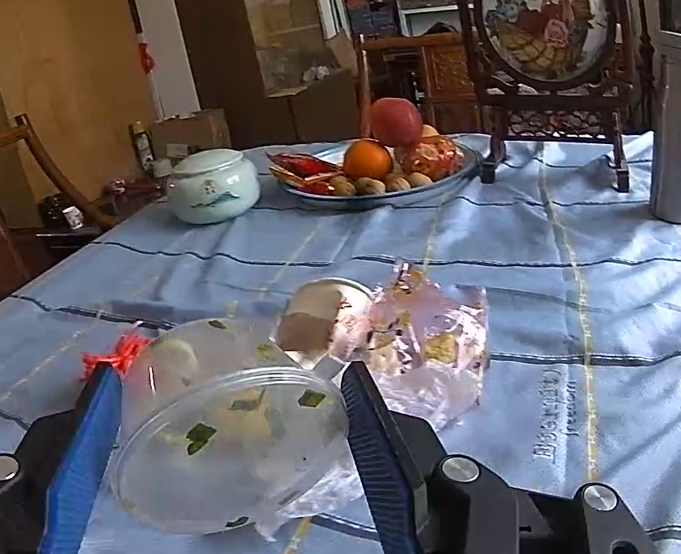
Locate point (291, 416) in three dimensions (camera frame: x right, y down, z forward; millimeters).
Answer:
(-10, 30, 106)

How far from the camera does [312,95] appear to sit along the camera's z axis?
107.12 inches

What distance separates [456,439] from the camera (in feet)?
0.981

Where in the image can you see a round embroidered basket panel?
(542,21)

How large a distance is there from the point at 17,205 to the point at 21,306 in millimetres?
1896

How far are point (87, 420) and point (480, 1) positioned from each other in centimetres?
73.0

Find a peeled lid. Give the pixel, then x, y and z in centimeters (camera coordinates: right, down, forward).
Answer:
(324, 316), at (-1.1, 2.8, 35.6)

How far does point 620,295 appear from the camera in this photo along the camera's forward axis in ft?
1.313

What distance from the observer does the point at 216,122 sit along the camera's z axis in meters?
2.435

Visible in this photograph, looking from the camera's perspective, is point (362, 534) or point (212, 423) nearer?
point (212, 423)

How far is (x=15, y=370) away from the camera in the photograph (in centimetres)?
40.1

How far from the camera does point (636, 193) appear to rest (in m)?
0.594

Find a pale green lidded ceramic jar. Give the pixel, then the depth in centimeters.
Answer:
(212, 187), 66.0 centimeters

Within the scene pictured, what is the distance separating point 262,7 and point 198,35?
396 mm

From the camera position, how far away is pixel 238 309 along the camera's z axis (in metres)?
0.456

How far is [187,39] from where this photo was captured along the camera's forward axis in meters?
2.420

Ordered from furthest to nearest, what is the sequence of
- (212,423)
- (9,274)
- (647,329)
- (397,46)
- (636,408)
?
(397,46) > (9,274) > (647,329) > (636,408) > (212,423)

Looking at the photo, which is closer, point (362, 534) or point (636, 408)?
point (362, 534)

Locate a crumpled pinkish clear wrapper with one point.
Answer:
(433, 344)

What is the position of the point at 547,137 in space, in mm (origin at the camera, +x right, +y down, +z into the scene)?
(316, -198, 678)

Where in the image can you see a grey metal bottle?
(677, 126)

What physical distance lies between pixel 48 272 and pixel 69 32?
2.040 meters
